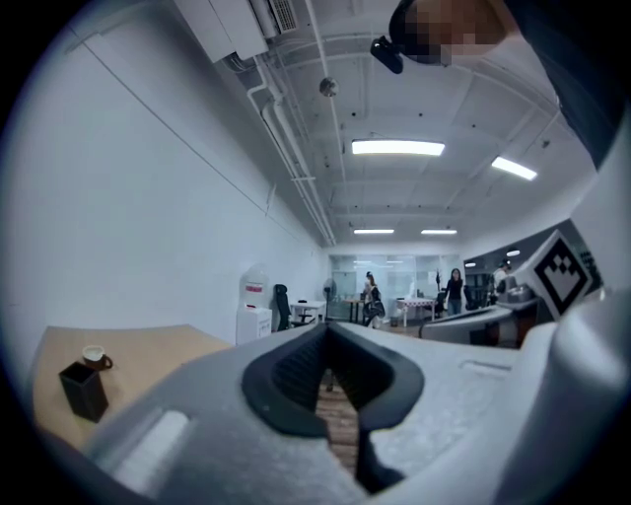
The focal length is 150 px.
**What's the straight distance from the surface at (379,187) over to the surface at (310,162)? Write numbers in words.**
two hundred twenty-three centimetres

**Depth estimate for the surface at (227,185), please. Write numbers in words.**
one hundred thirty-seven centimetres

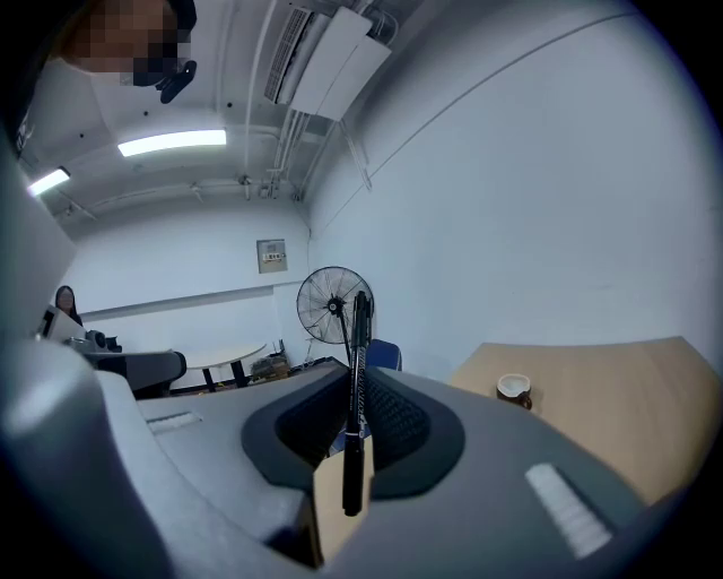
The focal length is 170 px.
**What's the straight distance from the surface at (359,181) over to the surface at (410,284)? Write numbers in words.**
one hundred seventeen centimetres

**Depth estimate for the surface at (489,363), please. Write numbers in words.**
fifty-seven centimetres

